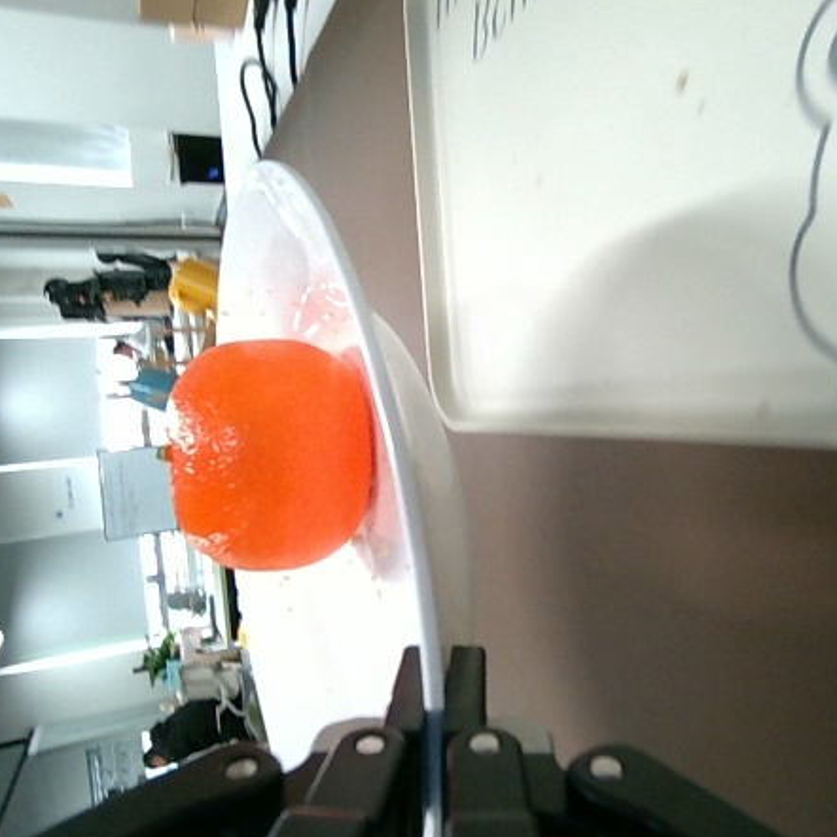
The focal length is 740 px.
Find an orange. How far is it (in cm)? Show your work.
Position in the image: (271, 423)
Endpoints: (270, 341), (270, 569)
Size in the image = 569 - 341 = 228 px
Real size ≈ 6.4 cm
Distance = focal length × real size / size in the image = 740 × 6.4 / 228 = 20.8 cm
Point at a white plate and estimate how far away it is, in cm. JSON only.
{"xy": [330, 625], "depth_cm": 26.6}
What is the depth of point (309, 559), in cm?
21.2
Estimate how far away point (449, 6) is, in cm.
36.8
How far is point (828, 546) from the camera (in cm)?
19.0
